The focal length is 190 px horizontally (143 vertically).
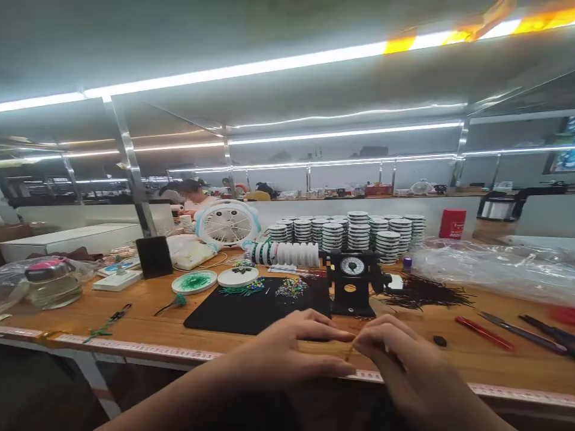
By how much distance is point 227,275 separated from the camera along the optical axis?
0.591 m

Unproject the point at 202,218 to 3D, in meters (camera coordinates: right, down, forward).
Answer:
(-0.352, 0.016, 0.773)

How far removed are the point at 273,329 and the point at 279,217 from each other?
65.1 cm

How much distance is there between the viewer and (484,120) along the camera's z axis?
0.927m

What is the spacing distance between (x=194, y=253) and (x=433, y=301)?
0.718 metres

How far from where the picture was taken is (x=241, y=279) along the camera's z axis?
561 mm

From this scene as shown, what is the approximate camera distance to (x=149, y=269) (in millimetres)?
601

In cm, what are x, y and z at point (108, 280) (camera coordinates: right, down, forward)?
(-54.0, 26.1, 56.3)

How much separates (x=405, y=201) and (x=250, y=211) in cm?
70.9

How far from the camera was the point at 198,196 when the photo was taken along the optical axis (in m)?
1.691

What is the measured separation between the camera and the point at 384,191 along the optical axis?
305.7cm

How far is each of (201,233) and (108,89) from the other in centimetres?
61.0

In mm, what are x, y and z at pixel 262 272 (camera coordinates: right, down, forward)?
(-81, 237, 602)

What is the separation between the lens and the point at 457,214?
2.347ft

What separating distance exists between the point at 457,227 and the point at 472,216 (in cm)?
11.2

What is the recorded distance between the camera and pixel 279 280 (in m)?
0.549

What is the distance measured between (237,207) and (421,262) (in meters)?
0.684

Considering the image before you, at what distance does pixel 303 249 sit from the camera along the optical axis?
22.02 inches
